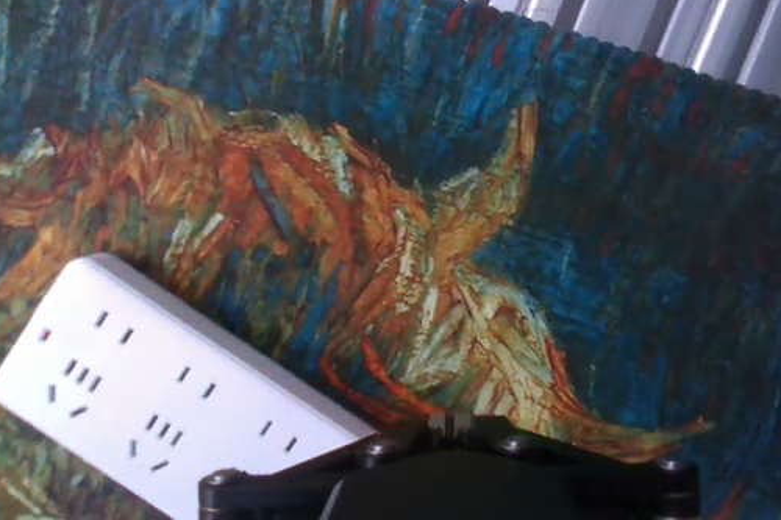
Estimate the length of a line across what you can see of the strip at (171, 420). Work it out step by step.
Real size ≈ 7.7 cm
Edge pixels: (126, 489), (229, 335)
Size in the image = √((229 − 126)² + (489 − 335)²) = 185 px
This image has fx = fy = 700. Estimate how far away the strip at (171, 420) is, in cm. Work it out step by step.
Depth = focal length × real size ÷ size in the image = 700 × 7.7 ÷ 185 = 29.1 cm
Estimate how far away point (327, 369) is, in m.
0.33
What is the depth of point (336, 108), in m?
0.32
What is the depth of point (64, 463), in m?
0.33
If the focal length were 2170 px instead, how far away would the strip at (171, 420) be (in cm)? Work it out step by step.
Depth = focal length × real size ÷ size in the image = 2170 × 7.7 ÷ 185 = 90.3 cm
